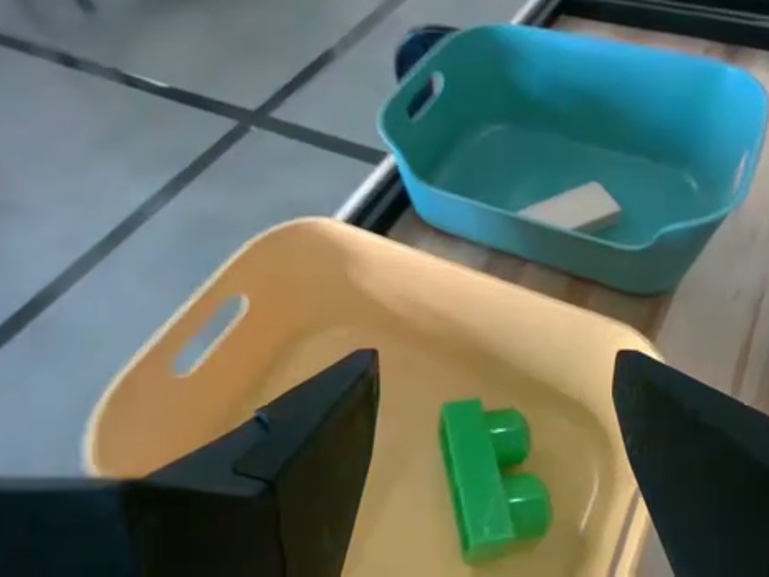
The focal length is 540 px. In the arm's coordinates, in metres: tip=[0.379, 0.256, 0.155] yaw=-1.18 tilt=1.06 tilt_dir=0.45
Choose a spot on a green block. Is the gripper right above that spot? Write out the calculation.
Green block: at (490, 480)
Spot straight below the gripper: (518, 567)
Offset right in the image ≈ -0.010 m
Offset up in the image ≈ 0.027 m
Image right, in the arm's axes = (cos(yaw), sin(yaw)) = (cos(-1.18), sin(-1.18)) = (0.381, -0.925)
Image up, in the arm's axes = (-sin(yaw), cos(yaw)) = (0.925, 0.381)
Move = offset right × image right + offset up × image up = -0.010 × (0.381, -0.925) + 0.027 × (0.925, 0.381) = (0.021, 0.020) m
Target = tip + move = (0.379, 0.256) + (0.021, 0.020) = (0.400, 0.276) m
Distance to move = √(0.021² + 0.020²) = 0.029 m
Lined up (within 0.02 m)? 0.029 ≥ 0.02, so no
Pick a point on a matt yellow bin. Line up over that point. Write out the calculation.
Matt yellow bin: at (306, 296)
Spot straight below the gripper: (518, 567)
Offset right in the image ≈ -0.106 m
Offset up in the image ≈ 0.129 m
Image right, in the arm's axes = (cos(yaw), sin(yaw)) = (cos(-1.18), sin(-1.18)) = (0.381, -0.925)
Image up, in the arm's axes = (-sin(yaw), cos(yaw)) = (0.925, 0.381)
Move = offset right × image right + offset up × image up = -0.106 × (0.381, -0.925) + 0.129 × (0.925, 0.381) = (0.079, 0.147) m
Target = tip + move = (0.379, 0.256) + (0.079, 0.147) = (0.458, 0.403) m
Distance to move = √(0.079² + 0.147²) = 0.167 m
Lined up before moving (within 0.02 m)? 0.167 ≥ 0.02, so no
